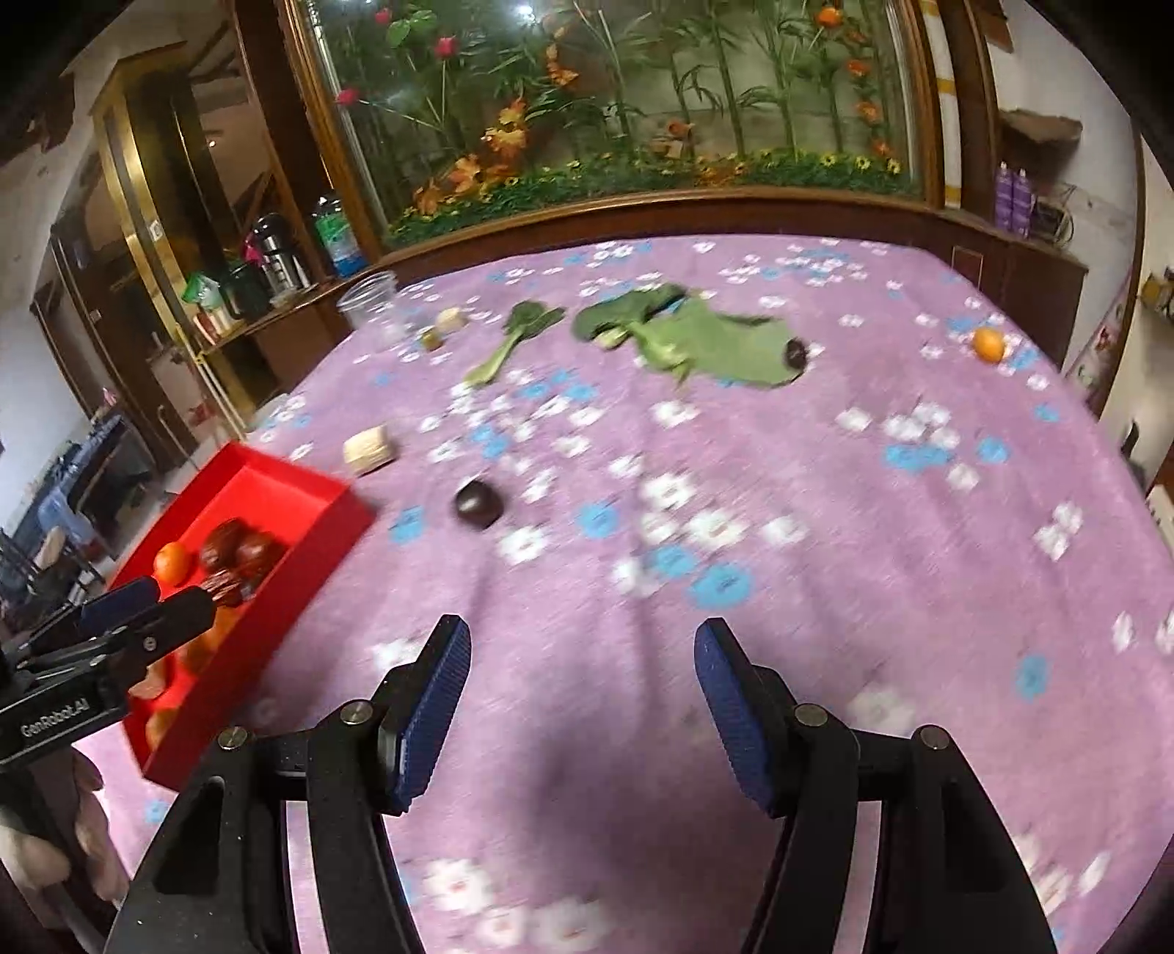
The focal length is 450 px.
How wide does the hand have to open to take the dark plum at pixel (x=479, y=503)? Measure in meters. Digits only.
0.026
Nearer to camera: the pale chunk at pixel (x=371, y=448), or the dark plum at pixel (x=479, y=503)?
dark plum
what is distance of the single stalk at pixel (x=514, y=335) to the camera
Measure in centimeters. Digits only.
39.9
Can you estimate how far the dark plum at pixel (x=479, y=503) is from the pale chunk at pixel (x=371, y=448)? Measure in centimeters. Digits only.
12.4
